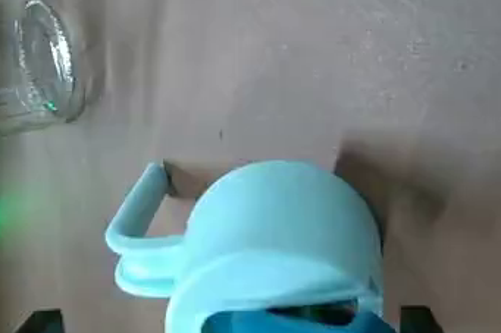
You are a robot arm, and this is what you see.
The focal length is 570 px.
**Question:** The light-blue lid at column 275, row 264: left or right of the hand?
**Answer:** right

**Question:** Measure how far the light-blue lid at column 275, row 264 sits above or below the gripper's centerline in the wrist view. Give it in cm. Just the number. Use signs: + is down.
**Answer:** -1.9

